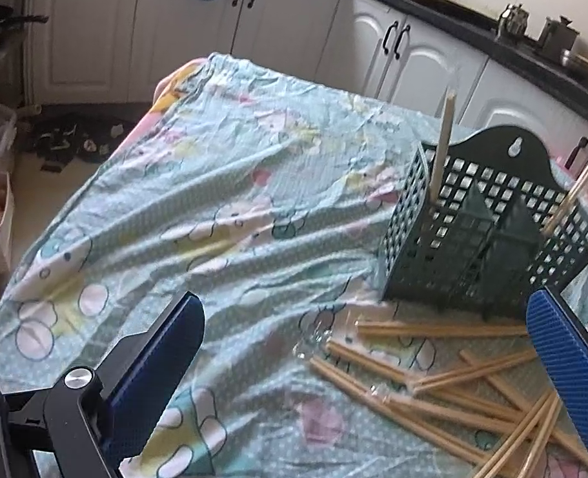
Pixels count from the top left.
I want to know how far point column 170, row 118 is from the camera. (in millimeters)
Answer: 485
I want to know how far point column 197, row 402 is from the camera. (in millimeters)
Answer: 228
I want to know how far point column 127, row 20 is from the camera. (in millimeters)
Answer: 1194
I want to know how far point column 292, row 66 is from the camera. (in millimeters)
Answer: 1595
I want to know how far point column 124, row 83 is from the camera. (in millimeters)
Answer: 1363
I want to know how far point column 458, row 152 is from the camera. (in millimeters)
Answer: 317
